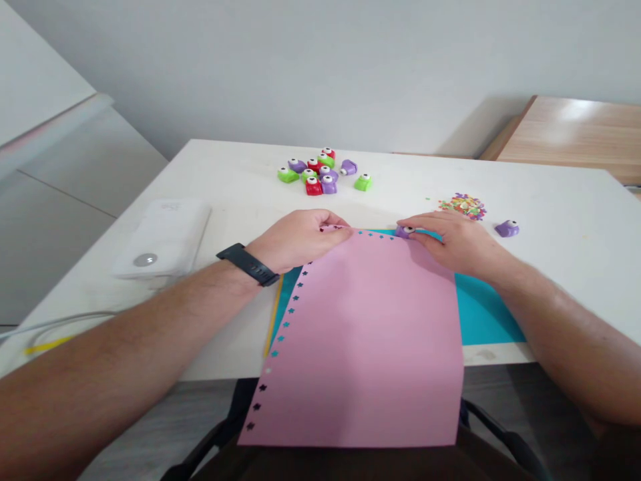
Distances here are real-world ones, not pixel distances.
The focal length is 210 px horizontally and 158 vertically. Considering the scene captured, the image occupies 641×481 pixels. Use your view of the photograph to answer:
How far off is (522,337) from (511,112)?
0.918 m

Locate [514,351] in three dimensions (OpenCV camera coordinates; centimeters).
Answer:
(22.7, 17.6, 20.1)

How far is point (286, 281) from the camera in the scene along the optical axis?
0.288 m

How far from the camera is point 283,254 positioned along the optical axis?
214 millimetres

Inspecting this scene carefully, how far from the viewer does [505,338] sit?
0.694 feet

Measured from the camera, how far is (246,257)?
205 millimetres

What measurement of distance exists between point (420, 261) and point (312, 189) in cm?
23.9

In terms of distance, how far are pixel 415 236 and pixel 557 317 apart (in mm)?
187

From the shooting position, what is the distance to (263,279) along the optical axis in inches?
8.51

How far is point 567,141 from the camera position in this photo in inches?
23.46

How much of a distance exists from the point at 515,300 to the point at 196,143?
0.632m

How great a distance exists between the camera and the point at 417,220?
254 mm

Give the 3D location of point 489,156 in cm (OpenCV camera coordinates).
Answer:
(68.7, -46.1, 70.4)

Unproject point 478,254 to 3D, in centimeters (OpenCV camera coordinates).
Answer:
(17.0, 2.1, 19.3)

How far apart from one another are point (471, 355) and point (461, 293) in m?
0.091

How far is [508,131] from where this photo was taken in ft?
2.003

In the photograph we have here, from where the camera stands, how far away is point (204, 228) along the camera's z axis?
34.5 cm
